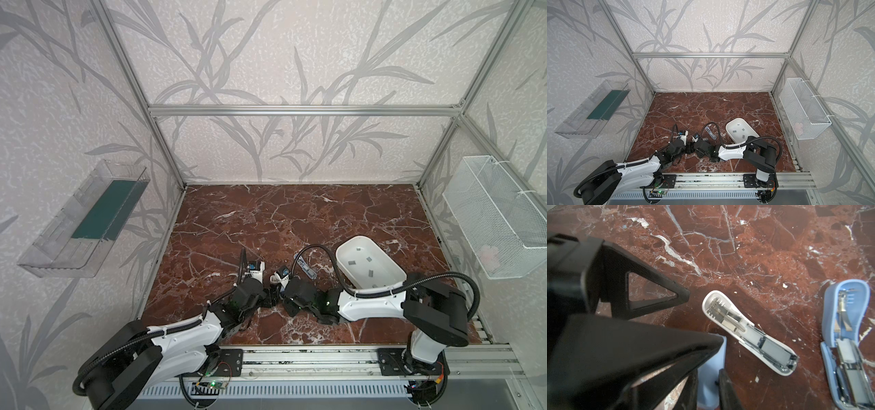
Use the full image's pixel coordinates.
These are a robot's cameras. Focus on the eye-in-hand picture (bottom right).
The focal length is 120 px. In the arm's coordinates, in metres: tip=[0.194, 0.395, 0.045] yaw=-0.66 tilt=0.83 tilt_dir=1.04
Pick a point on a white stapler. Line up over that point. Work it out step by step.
White stapler: at (751, 334)
Spot straight below the gripper: (706, 373)
Error right in the picture ≈ 0.046 m
Error up in the picture ≈ 0.033 m
Picture right, in the arm's axes = (cos(yaw), sin(yaw)) = (cos(-0.66), sin(-0.66)) = (0.790, -0.613)
Picture up, in the arm's axes = (-sin(yaw), cos(yaw)) = (0.613, 0.790)
Move = error right × picture right + error up × picture up = 0.046 × (0.790, -0.613) + 0.033 × (0.613, 0.790) = (0.057, -0.002) m
New position = tip + move = (0.194, 0.395) + (0.057, -0.002) = (0.251, 0.393) m
Length of the move = √(0.057² + (-0.002)²) = 0.057 m
Lined up to begin with (within 0.02 m)? 0.057 ≥ 0.02, so no
